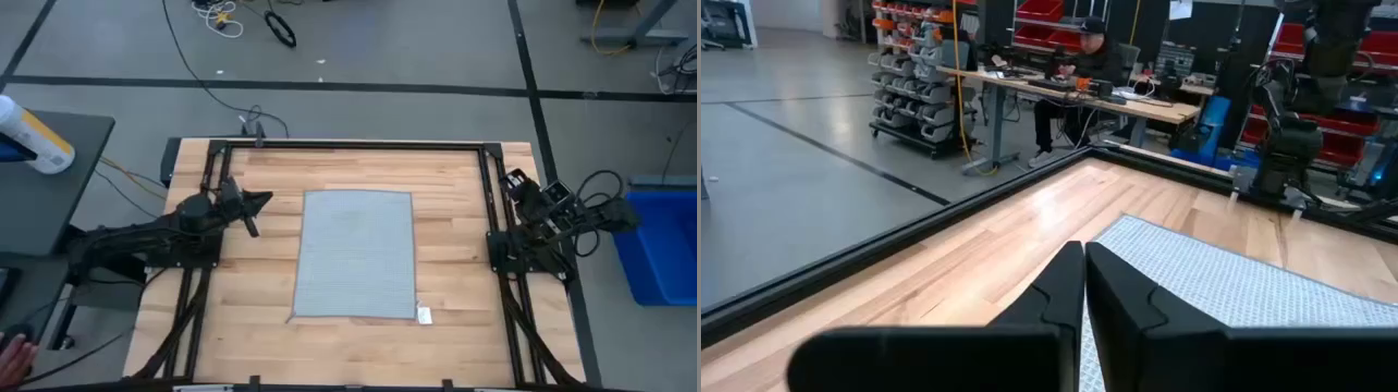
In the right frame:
[request] Is the gripper to the left of the towel at pixel (1224,285) in the image?
A: Yes
B: No
[reply] A
[request] how far till the fingertips are even with the towel at pixel (1224,285)
A: 5.7 centimetres
B: 11.9 centimetres
C: 25.1 centimetres
[reply] C
[request] How much up-down offset separates the towel at pixel (1224,285) from the TCP's approach line in the tool frame?
A: down: 17.6 centimetres
B: up: 17.6 centimetres
[reply] A
